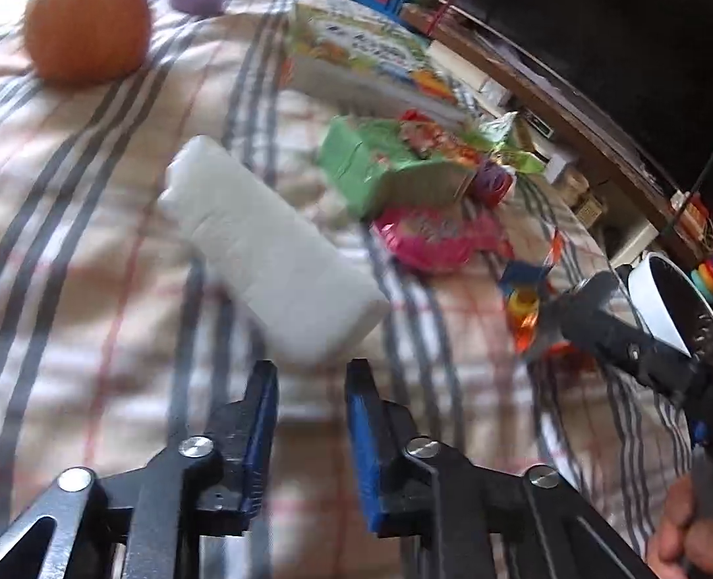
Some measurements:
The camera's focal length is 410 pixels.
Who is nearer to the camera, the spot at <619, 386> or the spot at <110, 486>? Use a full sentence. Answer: Out of the spot at <619, 386> and the spot at <110, 486>, closest to the camera is the spot at <110, 486>.
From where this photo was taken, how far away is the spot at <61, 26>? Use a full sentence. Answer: From where the picture was taken, the spot at <61, 26> is about 149 mm away.
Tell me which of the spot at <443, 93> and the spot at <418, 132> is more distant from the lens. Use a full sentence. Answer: From the camera's viewpoint, the farther of the spot at <443, 93> and the spot at <418, 132> is the spot at <443, 93>.
